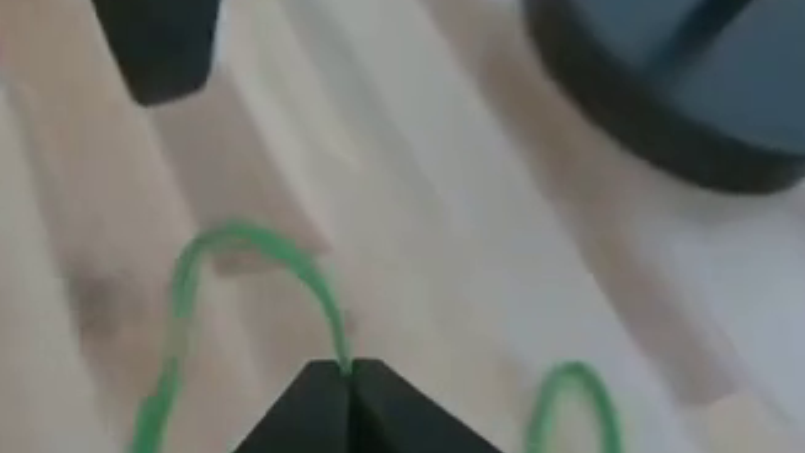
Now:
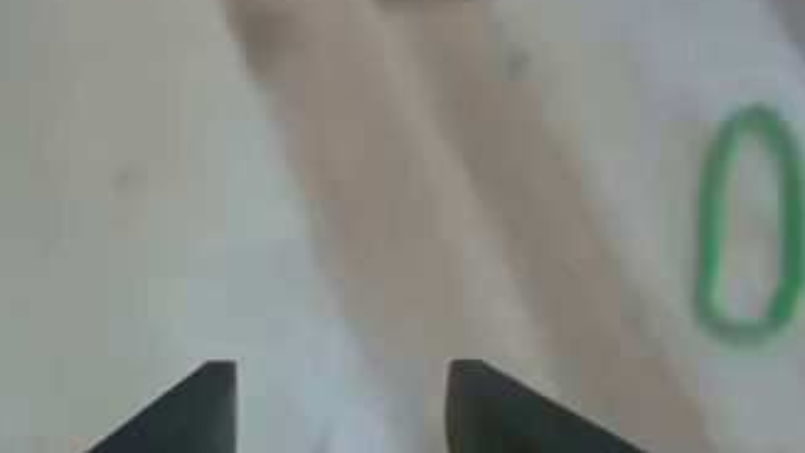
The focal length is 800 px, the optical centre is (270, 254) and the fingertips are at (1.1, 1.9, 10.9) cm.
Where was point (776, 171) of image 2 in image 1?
[595, 422]
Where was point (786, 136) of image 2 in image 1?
[602, 392]
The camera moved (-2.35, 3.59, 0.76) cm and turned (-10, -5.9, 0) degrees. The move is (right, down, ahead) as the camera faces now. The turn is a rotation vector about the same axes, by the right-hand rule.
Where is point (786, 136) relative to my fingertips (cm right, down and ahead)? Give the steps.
Match in image 1: (602, 392)
Lens distortion: small
Corrected for the turn = (602, 392) rotated by (10, 5.9, 0) degrees = (697, 254)
Shift in y = 254 - 136 = 118 px
Pixels from centre = 254 - 254 = 0 px
Depth = (focal length × move down - pixels from centre × move ahead) / shift = (800 × 3.59 - 0 × 0.76) / 118 = (2872 - 0) / 118 = 2872 / 118 = 24.3 cm
Right of the camera = (x - centre x) × depth / focal length = (786 - 270) × 24.3 / 800 = 15.7 cm
Down from the camera = (y - centre y) × depth / focal length = (136 - 254) × 24.3 / 800 = -3.6 cm
Offset = (right, down, depth) - fingertips = (15.7, -3.6, 24.3) - (1.1, 1.9, 10.9) = (14.6, -5.5, 13.4) cm
Is that point where the fingertips would close? no
